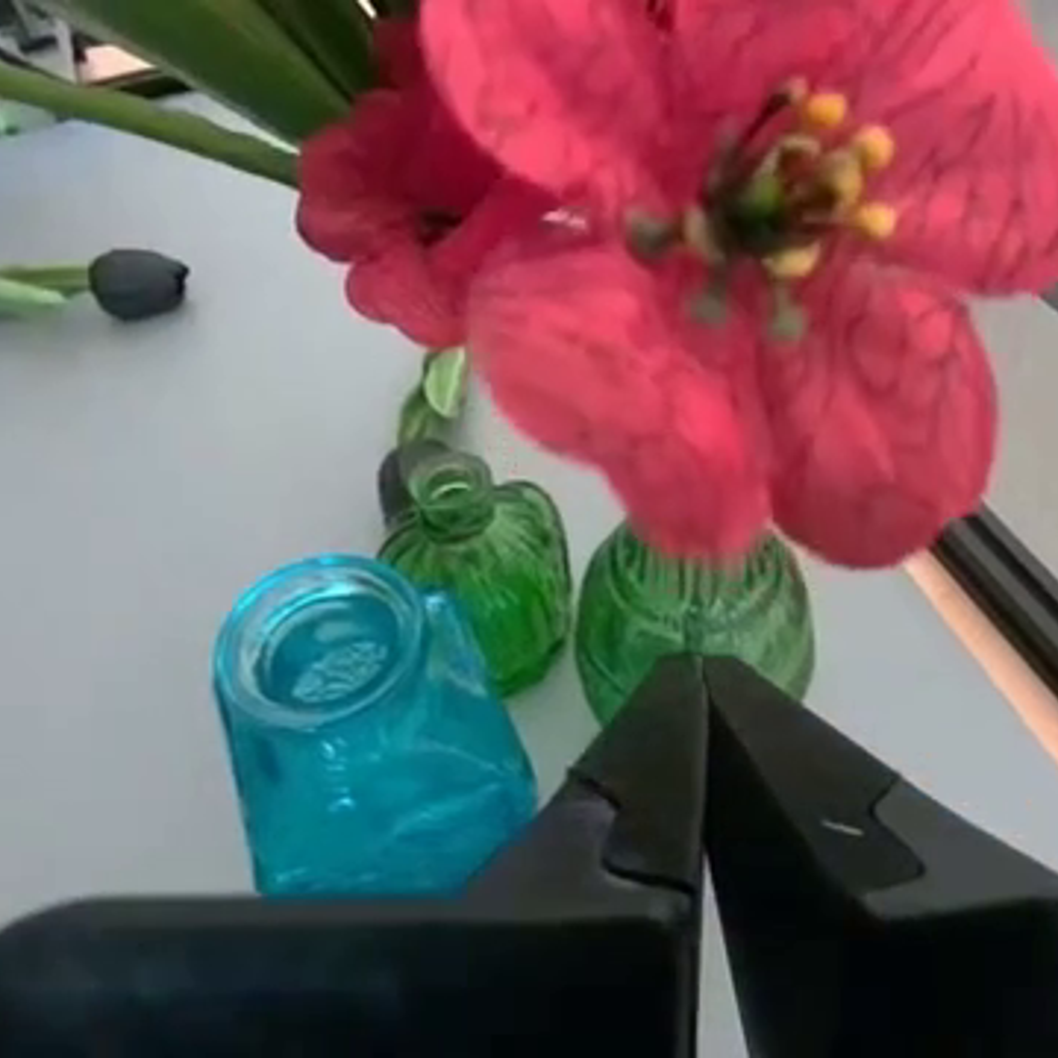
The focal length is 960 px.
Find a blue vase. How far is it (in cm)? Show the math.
Location: (377, 750)
Endpoints: (229, 756), (496, 700)
Apparent size = √((496 - 229)² + (756 - 700)²) = 273 px
Physical size ≈ 6.2 cm
Depth = focal length × physical size / apparent size = 960 × 6.2 / 273 = 21.8 cm
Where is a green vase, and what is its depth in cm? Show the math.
Location: (662, 603)
Endpoints: (578, 627), (806, 599)
Apparent size = √((806 - 578)² + (627 - 599)²) = 230 px
Physical size ≈ 6.7 cm
Depth = focal length × physical size / apparent size = 960 × 6.7 / 230 = 28.0 cm
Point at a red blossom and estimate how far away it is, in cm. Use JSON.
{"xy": [815, 157], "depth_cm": 5.6}
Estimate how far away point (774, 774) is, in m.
0.077
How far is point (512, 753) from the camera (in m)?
0.228
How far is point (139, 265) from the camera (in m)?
0.486
